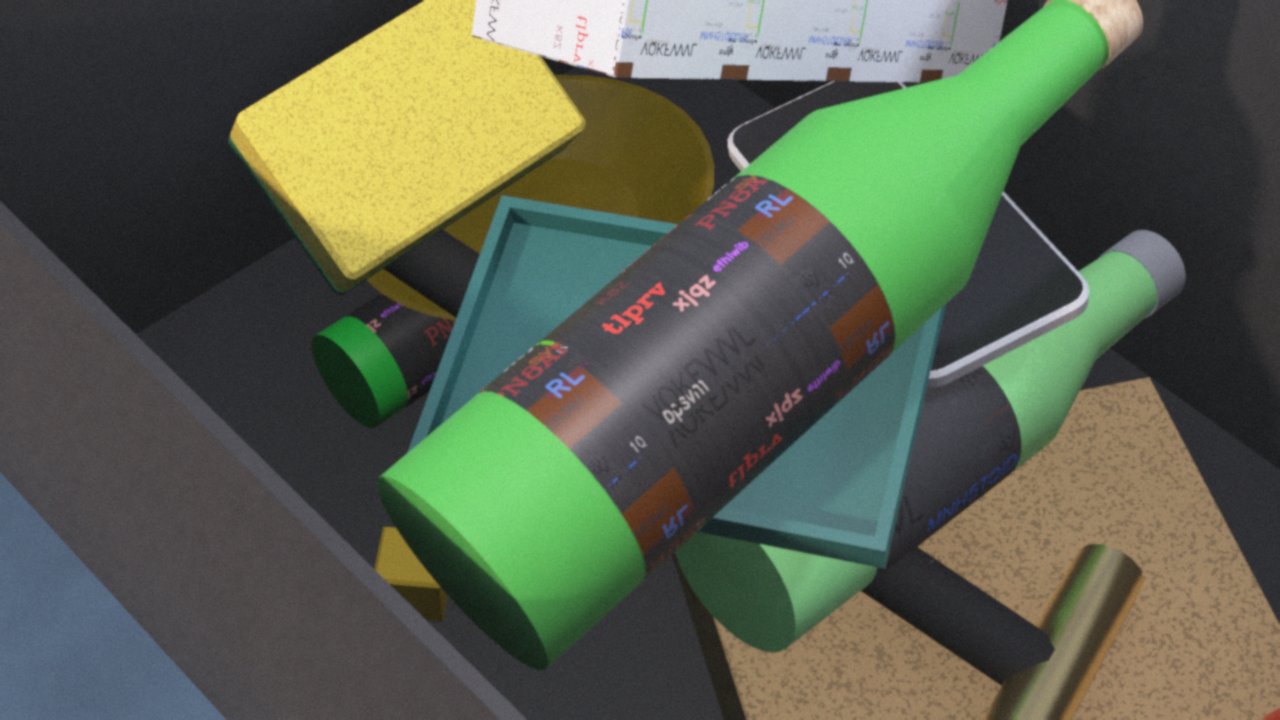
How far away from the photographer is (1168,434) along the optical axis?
2.753 feet

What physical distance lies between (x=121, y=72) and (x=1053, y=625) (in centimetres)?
41.5

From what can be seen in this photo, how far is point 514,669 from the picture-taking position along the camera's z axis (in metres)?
0.81

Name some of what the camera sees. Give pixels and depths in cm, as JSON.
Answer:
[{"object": "bottle", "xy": [727, 340], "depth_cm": 62.3}]

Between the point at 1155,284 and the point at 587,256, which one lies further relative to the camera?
the point at 1155,284

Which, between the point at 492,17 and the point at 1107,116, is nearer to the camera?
the point at 492,17

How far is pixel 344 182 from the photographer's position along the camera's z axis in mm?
739

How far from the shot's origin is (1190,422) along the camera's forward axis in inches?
35.31

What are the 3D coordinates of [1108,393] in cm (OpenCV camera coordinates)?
(19.0, 1.4, 85.2)

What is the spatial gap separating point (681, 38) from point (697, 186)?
18.6 centimetres

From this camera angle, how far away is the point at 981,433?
0.73 metres

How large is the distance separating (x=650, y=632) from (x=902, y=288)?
0.23 metres

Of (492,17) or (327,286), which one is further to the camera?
(327,286)

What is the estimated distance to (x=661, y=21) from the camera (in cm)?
67.7

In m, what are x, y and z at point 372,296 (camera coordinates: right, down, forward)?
(-0.120, -0.028, 0.938)

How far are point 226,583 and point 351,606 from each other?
10.7cm

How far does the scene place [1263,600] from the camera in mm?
788

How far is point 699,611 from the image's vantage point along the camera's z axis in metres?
0.81
